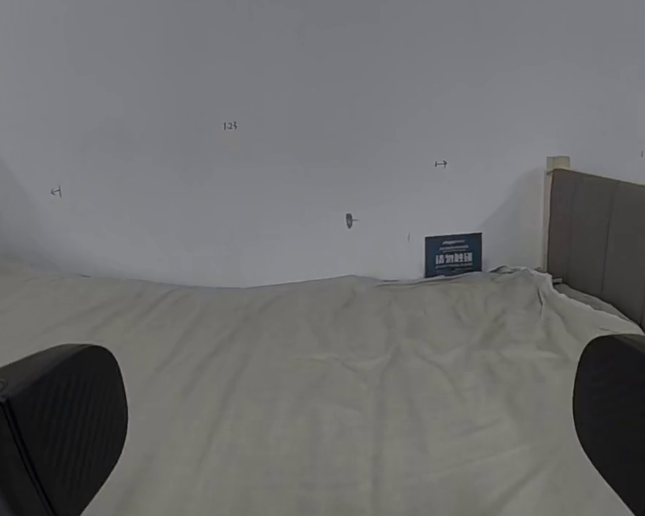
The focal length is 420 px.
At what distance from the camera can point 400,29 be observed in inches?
40.57

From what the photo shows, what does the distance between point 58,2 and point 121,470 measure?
1.358 metres

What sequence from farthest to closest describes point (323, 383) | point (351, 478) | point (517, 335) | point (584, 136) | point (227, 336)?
point (584, 136) → point (227, 336) → point (517, 335) → point (323, 383) → point (351, 478)

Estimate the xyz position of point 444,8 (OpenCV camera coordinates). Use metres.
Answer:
(0.351, -0.705, 1.003)

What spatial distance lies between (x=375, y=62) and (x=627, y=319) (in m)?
0.912

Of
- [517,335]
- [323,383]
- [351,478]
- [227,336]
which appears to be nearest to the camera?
[351,478]

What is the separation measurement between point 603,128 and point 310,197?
0.967 m

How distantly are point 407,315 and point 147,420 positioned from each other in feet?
1.949

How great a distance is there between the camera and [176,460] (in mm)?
540

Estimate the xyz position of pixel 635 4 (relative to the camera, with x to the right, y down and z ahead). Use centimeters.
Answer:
(107.2, -78.7, 94.2)

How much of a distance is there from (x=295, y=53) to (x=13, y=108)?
1032mm

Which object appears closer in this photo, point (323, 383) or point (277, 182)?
point (323, 383)

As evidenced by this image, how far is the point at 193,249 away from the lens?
1.247 metres

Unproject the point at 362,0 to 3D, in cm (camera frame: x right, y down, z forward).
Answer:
(10.8, -72.0, 100.8)

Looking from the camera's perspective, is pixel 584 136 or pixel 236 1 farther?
pixel 584 136

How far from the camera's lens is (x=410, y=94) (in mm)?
1088

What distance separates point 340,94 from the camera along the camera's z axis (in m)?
1.095

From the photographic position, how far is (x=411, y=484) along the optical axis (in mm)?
492

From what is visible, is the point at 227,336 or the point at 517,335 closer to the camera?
the point at 517,335

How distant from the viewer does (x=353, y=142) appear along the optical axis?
113.5 centimetres

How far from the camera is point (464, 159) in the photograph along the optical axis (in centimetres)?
113.7

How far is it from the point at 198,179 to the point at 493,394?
0.957m

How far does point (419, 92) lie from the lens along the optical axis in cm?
108.4
